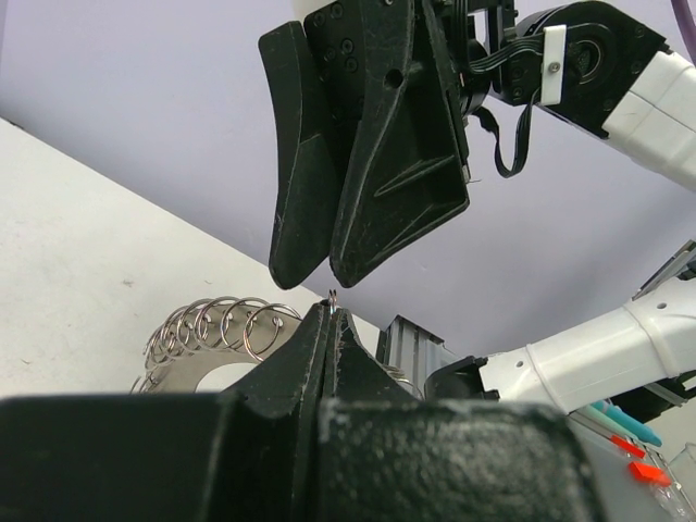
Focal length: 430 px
distance camera the surface at (24, 382)
Reply in plain English.
I'd estimate 13.6 inches.

The surface at (571, 28) is how far from the camera? Reply in plain English.
Close to 8.7 inches.

What's the depth of the surface at (468, 223) in this frame? Reply in plain English.
I'd say 25.1 inches.

Need depth of the surface at (598, 417) from the camera. Reply in plain English.
I'd estimate 31.7 inches.

Can you tell if the surface at (196, 230) is more than 10 inches away from the camera?
yes

So how far away from us is the surface at (320, 28) in this picture? Reply in plain English.
Approximately 7.5 inches.

I want to know how far the surface at (541, 315) is from the camera. Reply in plain English.
It's 26.8 inches away.

